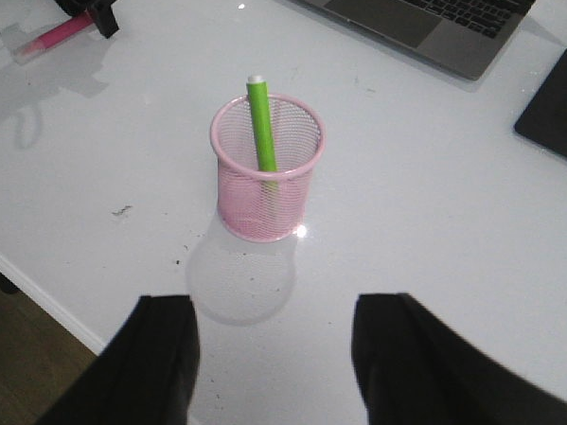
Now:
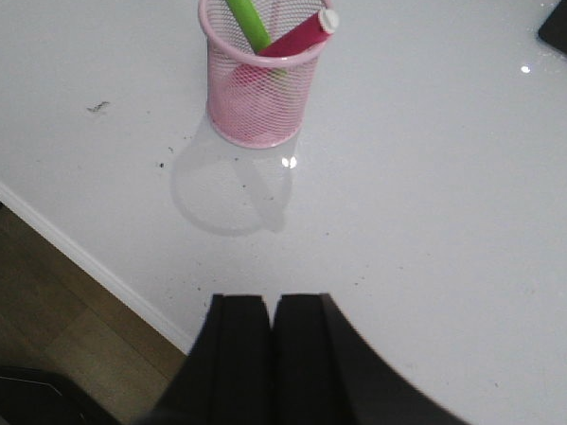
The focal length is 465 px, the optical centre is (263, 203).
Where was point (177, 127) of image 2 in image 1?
[191, 226]
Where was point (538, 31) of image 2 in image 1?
[514, 127]
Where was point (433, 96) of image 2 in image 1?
[421, 188]
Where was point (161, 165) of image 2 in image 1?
[177, 262]
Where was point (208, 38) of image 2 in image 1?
[218, 156]
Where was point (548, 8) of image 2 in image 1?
[524, 103]
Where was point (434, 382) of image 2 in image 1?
out of view
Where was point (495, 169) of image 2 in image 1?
[483, 256]
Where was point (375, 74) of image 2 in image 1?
[368, 170]
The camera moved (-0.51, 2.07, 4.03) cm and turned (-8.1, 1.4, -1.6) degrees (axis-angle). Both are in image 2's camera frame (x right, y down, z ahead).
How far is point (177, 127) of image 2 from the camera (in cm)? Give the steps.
Match in image 1: (191, 226)
Lens distortion: small
With the camera's turn undone = (191, 226) rotated by (8.1, -1.4, 1.6) degrees = (179, 158)
Disparity in y = 158 − 127 = 31 px
Pixels from centre = 158 − 203 = -45 px
Depth = (focal length × move down − pixels from centre × move ahead) / disparity = (465 × 2.07 − (-45) × 4.03) / 31 = (962.55 − (-181.35)) / 31 = 1143.9 / 31 = 36.9 cm
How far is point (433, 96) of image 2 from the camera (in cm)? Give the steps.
Match in image 1: (421, 188)
Lens distortion: small
With the camera's turn undone = (421, 188) rotated by (8.1, -1.4, 1.6) degrees = (412, 126)
Disparity in y = 126 − 96 = 30 px
Pixels from centre = 126 − 203 = -77 px
Depth = (focal length × move down − pixels from centre × move ahead) / disparity = (465 × 2.07 − (-77) × 4.03) / 30 = (962.55 − (-310.31)) / 30 = 1272.86 / 30 = 42.4 cm
